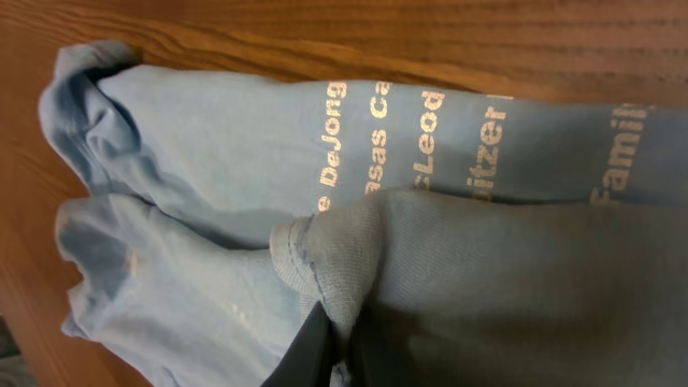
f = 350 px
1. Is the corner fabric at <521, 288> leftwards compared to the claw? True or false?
false
